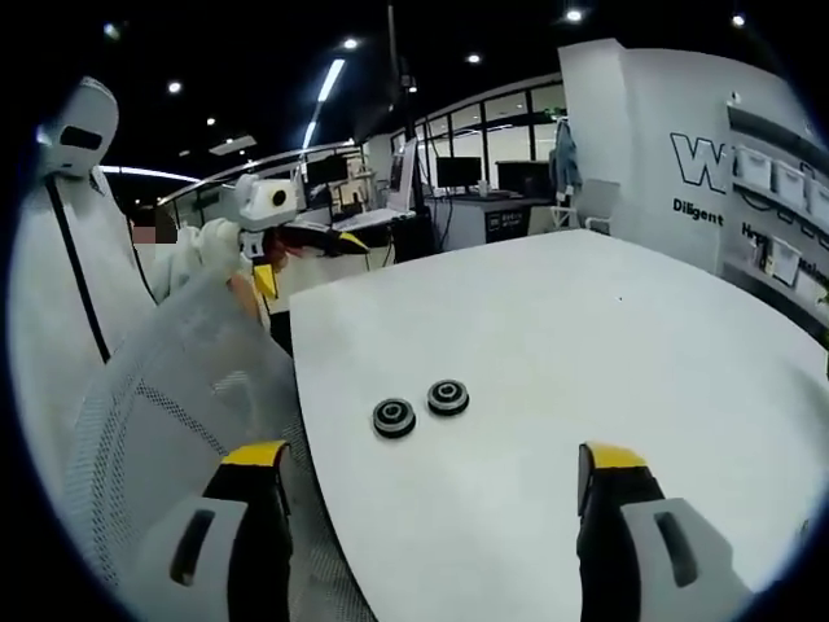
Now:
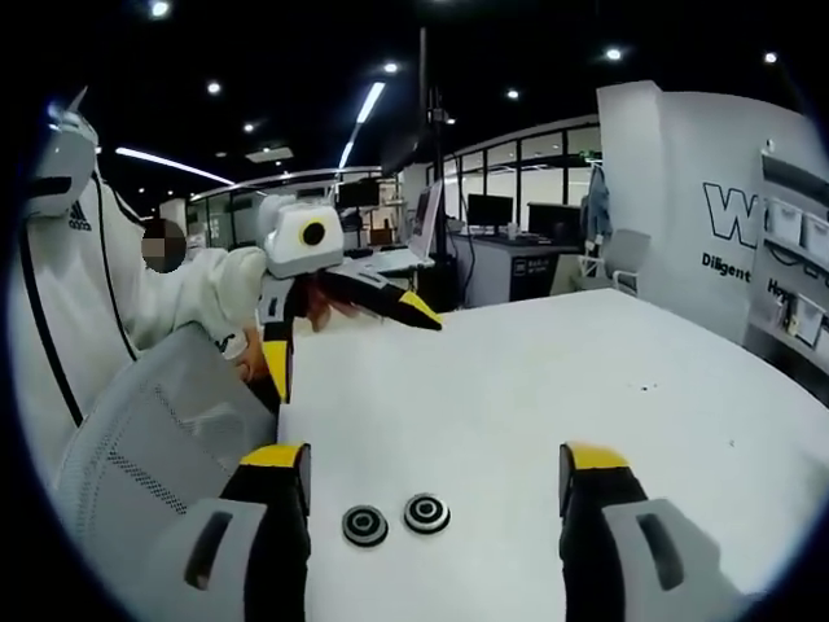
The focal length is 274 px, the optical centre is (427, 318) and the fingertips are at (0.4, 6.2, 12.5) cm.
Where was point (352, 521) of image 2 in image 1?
[383, 412]
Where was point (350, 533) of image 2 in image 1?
[381, 423]
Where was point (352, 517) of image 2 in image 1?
[382, 409]
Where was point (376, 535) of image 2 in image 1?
[404, 423]
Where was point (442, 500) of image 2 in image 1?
[459, 384]
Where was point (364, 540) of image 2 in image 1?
[394, 429]
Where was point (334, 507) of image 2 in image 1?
[361, 410]
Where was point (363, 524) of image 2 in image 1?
[392, 413]
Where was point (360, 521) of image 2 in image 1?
[390, 411]
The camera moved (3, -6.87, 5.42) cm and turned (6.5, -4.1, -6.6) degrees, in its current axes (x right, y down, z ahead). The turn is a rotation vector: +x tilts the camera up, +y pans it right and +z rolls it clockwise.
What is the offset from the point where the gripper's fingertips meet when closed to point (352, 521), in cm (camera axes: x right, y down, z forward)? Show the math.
Match in image 1: (383, 412)
Lens distortion: too large to triangulate
Depth by eye: about 19.6 cm
Right of the camera: about -6.9 cm
Down from the camera: about 18.9 cm
Offset = (right, down, depth) - fingertips = (-6.9, 18.9, 19.6) - (0.4, 6.2, 12.5) = (-7.3, 12.7, 7.1) cm
Between the fingers? no
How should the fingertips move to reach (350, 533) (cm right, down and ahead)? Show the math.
Match in image 1: (381, 423)
Lens distortion: too large to triangulate
Depth by eye: about 18.4 cm
Right of the camera: about -7.0 cm
Down from the camera: about 19.5 cm
Offset = (right, down, depth) - fingertips = (-7.0, 19.5, 18.4) - (0.4, 6.2, 12.5) = (-7.4, 13.3, 5.9) cm
Between the fingers? no
